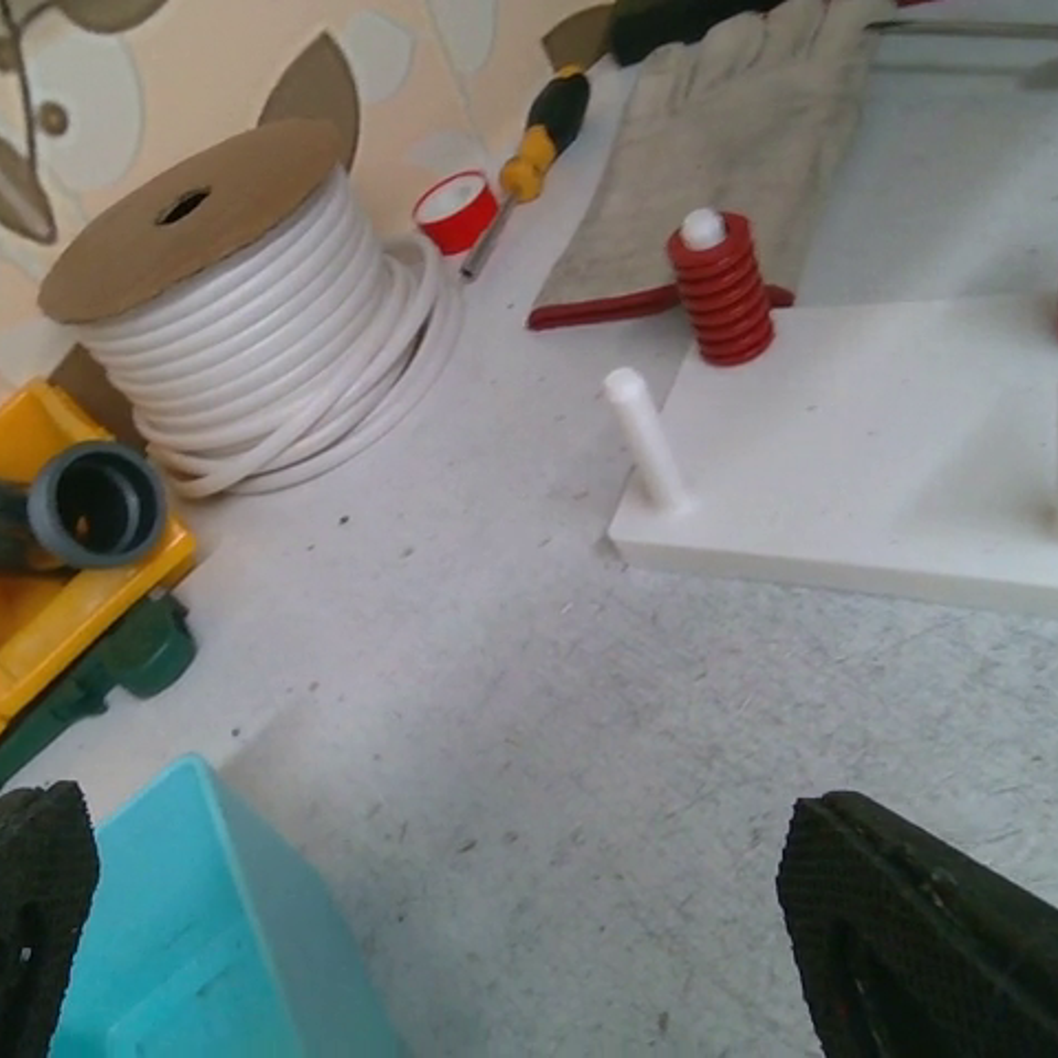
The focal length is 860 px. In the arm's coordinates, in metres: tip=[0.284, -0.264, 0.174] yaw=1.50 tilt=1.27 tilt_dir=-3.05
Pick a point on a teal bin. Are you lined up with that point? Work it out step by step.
Teal bin: at (217, 948)
Going straight down, the gripper lands: below the picture
Offset right in the picture ~ -0.166 m
Offset up in the picture ~ 0.063 m
Picture right, in the arm's axes = (cos(yaw), sin(yaw)) = (cos(1.50), sin(1.50)) = (0.071, 0.997)
Picture up, in the arm's axes = (-sin(yaw), cos(yaw)) = (-0.997, 0.071)
Move = offset right * picture right + offset up * picture up = -0.166 * (0.071, 0.997) + 0.063 * (-0.997, 0.071) = (-0.075, -0.161) m
Goal = tip + move = (0.284, -0.264) + (-0.075, -0.161) = (0.209, -0.425) m
Length of the move = sqrt((-0.075)**2 + (-0.161)**2) = 0.178 m
Lined up (within 0.02 m)? 0.178 >= 0.02, so no
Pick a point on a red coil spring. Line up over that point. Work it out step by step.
Red coil spring: at (726, 303)
Going straight down, the gripper lands: below the picture
Offset right in the picture ~ 0.058 m
Offset up in the picture ~ 0.237 m
Picture right, in the arm's axes = (cos(yaw), sin(yaw)) = (cos(1.50), sin(1.50)) = (0.071, 0.997)
Picture up, in the arm's axes = (-sin(yaw), cos(yaw)) = (-0.997, 0.071)
Move = offset right * picture right + offset up * picture up = 0.058 * (0.071, 0.997) + 0.237 * (-0.997, 0.071) = (-0.232, 0.075) m
Goal = tip + move = (0.284, -0.264) + (-0.232, 0.075) = (0.052, -0.189) m
Length of the move = sqrt((-0.232)**2 + 0.075**2) = 0.244 m
Lined up before moving (within 0.02 m)? 0.244 >= 0.02, so no
